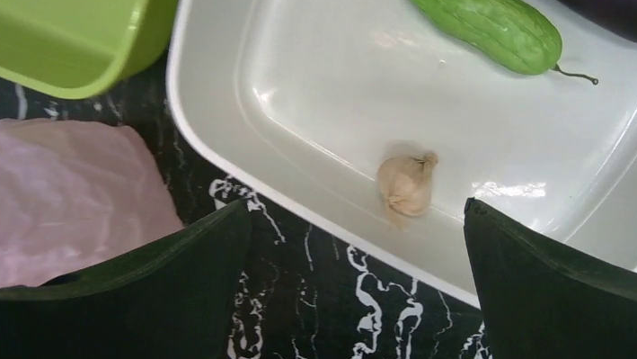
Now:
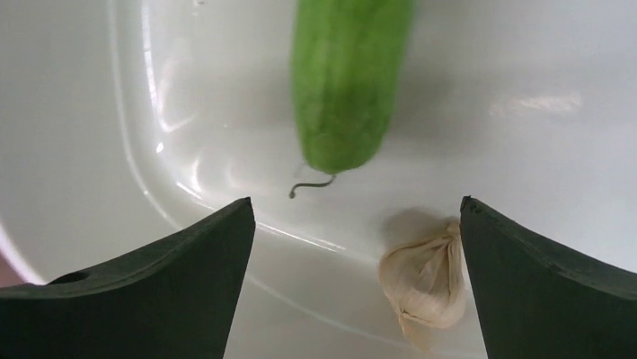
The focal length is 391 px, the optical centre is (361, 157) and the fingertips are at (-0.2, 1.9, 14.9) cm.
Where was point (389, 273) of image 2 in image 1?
[385, 167]
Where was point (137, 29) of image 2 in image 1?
[269, 3]
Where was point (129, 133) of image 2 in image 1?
[240, 63]
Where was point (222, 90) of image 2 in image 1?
[304, 49]
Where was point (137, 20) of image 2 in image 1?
out of view
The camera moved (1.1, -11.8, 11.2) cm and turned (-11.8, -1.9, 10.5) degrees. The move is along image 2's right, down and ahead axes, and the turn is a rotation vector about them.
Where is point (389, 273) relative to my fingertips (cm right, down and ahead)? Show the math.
In image 1: (385, 167)
Lens distortion: small
With the camera's turn undone = (385, 167) rotated by (11.8, 1.9, -10.5) degrees = (393, 80)
Disparity in y = 80 - 273 = -193 px
Pixels from centre = 80 - 157 = -77 px
Depth = (focal length * move down - pixels from centre * move ahead) / disparity = (391 * (-11.8) - (-77) * 11.2) / (-193) = (-4613.8 - (-862.4)) / (-193) = -3751.4 / (-193) = 19.4 cm
Right of the camera = (x - centre x) * depth / focal length = (389 - 361) * 19.4 / 391 = 1.4 cm
Down from the camera = (y - centre y) * depth / focal length = (273 - 157) * 19.4 / 391 = 5.8 cm
From the fingertips = (right, down, depth) - fingertips = (1.4, 5.8, 19.4) - (-0.2, 1.9, 14.9) = (1.6, 3.9, 4.5) cm
Between the fingers? no
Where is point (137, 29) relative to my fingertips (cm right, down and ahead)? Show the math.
In image 1: (269, 3)
Lens distortion: small
With the camera's turn undone = (269, 3) rotated by (11.8, 1.9, -10.5) degrees = (237, -76)
Disparity in y = -76 - 29 = -105 px
Pixels from centre = -76 - 157 = -233 px
Depth = (focal length * move down - pixels from centre * move ahead) / disparity = (391 * (-11.8) - (-233) * 11.2) / (-105) = (-4613.8 - (-2609.6)) / (-105) = -2004.2 / (-105) = 19.1 cm
Right of the camera = (x - centre x) * depth / focal length = (137 - 361) * 19.1 / 391 = -10.9 cm
Down from the camera = (y - centre y) * depth / focal length = (29 - 157) * 19.1 / 391 = -6.3 cm
From the fingertips = (right, down, depth) - fingertips = (-10.9, -6.3, 19.1) - (-0.2, 1.9, 14.9) = (-10.7, -8.2, 4.2) cm
Between the fingers? no
